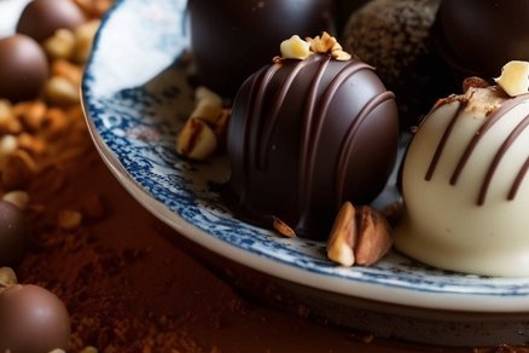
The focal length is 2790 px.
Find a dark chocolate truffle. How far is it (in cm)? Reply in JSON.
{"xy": [310, 139], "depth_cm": 46.6}
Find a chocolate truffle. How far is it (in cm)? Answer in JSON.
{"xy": [494, 183], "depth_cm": 45.8}
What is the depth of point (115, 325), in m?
0.481
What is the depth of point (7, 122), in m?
0.541
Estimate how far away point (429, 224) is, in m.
0.464
